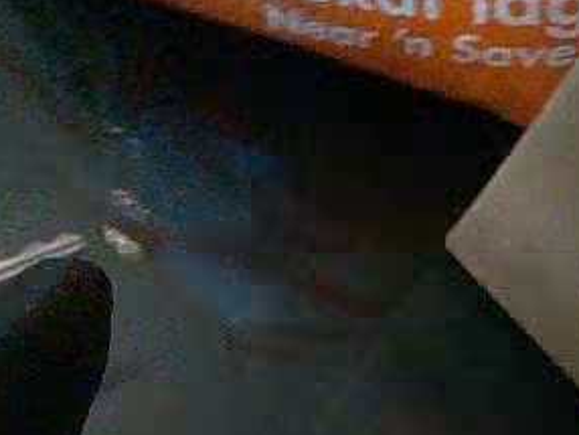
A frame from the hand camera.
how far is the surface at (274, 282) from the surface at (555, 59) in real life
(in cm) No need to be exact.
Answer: It comes to 10 centimetres.
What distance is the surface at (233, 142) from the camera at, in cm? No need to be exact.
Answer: Estimated at 26 centimetres.
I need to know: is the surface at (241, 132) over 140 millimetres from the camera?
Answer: Yes
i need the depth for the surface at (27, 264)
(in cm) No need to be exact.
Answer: That's 24 centimetres.
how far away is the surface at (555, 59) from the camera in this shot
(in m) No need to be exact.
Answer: Somewhere near 0.21 metres.
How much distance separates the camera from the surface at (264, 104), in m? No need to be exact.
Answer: I'd estimate 0.27 metres.
